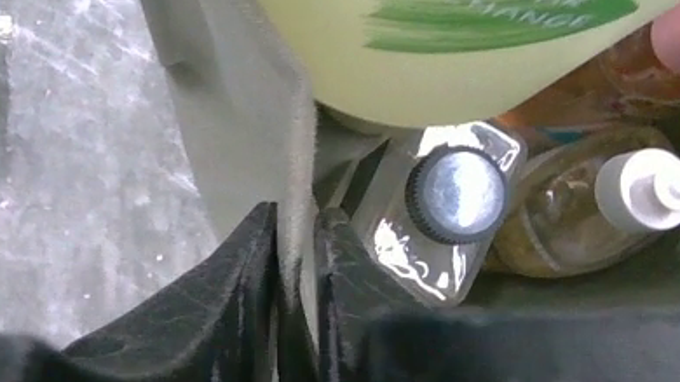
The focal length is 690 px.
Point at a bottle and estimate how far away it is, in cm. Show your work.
Pixel: (597, 199)
Edge pixels: (564, 147), (609, 266)
Size in the image = sqrt((609 - 564)**2 + (266 - 147)**2) = 127 px
Actual size ~ 5.2 cm
Depth = focal length * actual size / size in the image = 690 * 5.2 / 127 = 28.3 cm
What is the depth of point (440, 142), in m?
0.254
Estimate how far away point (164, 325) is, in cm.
8.0
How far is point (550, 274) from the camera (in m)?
0.286
